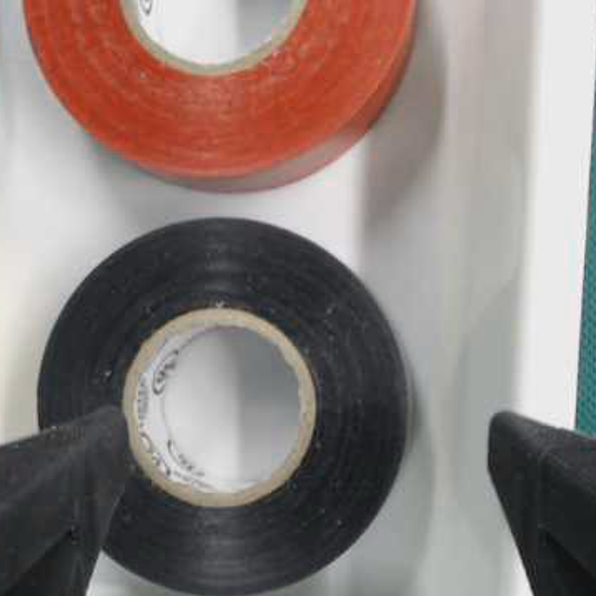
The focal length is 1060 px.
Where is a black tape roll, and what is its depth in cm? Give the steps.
Pixel: (192, 540)
Edges: (142, 236), (316, 570)
Size in pixels = √((316 - 142)² + (570 - 236)²) = 377 px
Real size ≈ 7.0 cm
Depth = focal length × real size / size in pixels = 1060 × 7.0 / 377 = 19.7 cm
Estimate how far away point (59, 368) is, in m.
0.201
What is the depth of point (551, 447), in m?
0.139
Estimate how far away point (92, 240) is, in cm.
22.1
